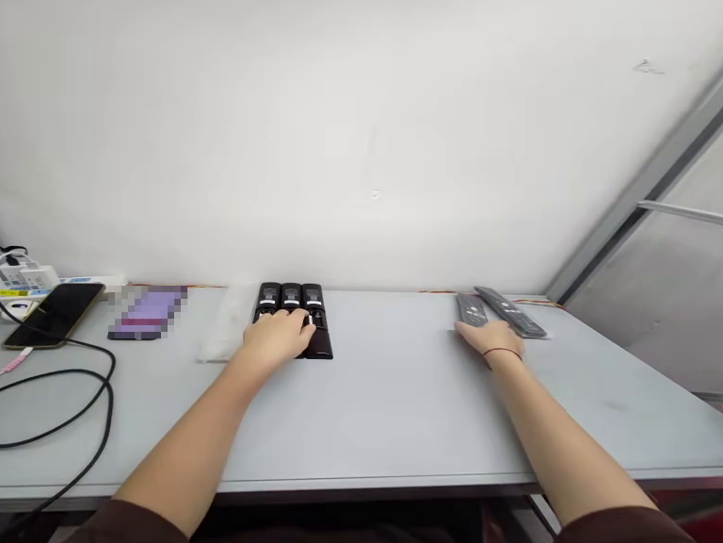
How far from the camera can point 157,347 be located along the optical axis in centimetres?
40.5

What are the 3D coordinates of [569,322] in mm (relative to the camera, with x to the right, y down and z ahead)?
(378, 122, 663)

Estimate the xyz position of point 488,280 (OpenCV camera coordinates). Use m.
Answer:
(0.269, 0.023, 0.730)

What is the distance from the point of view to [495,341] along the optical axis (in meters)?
0.48

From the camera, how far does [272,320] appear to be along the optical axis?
36.1cm

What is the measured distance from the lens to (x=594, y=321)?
0.80m

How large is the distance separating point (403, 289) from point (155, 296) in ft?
1.65

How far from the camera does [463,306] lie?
63.1 cm

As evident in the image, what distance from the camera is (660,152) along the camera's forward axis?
0.58 metres

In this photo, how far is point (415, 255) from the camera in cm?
66.4

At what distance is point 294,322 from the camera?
375mm

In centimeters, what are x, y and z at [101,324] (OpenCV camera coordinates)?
(-40.3, 11.2, 40.4)

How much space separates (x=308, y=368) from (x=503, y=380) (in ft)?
0.83

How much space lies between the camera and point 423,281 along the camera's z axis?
686 millimetres
